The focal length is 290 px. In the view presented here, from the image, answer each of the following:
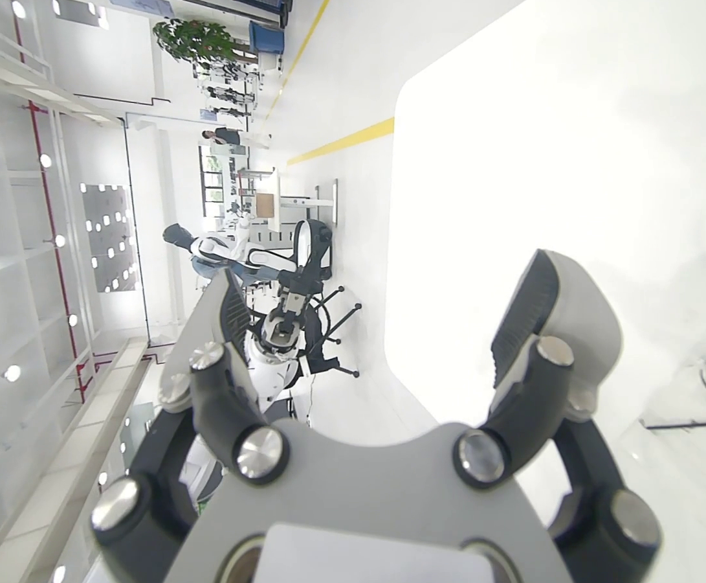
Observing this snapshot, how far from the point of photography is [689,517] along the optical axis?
8.69 inches

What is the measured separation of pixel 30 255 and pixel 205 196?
8.673ft

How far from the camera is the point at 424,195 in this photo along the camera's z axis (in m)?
0.469

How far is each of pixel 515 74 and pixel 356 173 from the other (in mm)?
2202

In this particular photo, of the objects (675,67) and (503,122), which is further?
(503,122)

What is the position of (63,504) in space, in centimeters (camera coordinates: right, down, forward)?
(-383.9, 277.0, 460.8)

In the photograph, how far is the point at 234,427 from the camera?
73mm

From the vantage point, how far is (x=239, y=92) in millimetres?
5550

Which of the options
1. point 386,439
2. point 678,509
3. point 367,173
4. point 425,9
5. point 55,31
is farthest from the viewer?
point 55,31

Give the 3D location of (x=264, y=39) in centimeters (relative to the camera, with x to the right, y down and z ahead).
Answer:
(-142.0, -406.2, 420.1)

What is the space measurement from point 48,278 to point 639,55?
23.374 feet

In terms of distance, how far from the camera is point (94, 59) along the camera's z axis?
503.9cm

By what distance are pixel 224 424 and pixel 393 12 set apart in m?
2.342

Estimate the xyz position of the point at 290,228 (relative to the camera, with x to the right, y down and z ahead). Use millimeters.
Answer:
(-739, -777, 3459)

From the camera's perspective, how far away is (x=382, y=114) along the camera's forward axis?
1.821 metres

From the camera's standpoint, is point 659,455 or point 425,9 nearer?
point 659,455

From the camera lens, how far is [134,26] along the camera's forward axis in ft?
16.020

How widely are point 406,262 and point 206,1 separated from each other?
567.5cm

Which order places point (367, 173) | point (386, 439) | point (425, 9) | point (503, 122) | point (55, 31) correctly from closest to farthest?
point (503, 122)
point (425, 9)
point (367, 173)
point (386, 439)
point (55, 31)

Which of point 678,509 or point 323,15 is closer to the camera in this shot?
point 678,509

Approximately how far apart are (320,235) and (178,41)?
4.238m

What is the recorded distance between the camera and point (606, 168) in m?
0.223

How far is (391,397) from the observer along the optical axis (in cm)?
216.6
